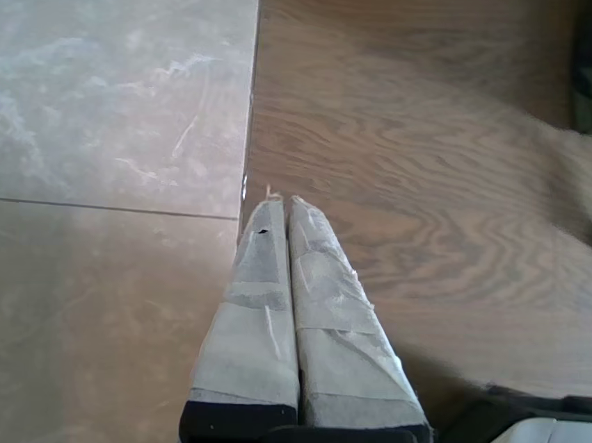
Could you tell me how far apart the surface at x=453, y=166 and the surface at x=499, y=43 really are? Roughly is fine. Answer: 0.19 metres
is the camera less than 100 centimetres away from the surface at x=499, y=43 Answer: Yes
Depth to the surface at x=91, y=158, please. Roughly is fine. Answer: 0.59 metres
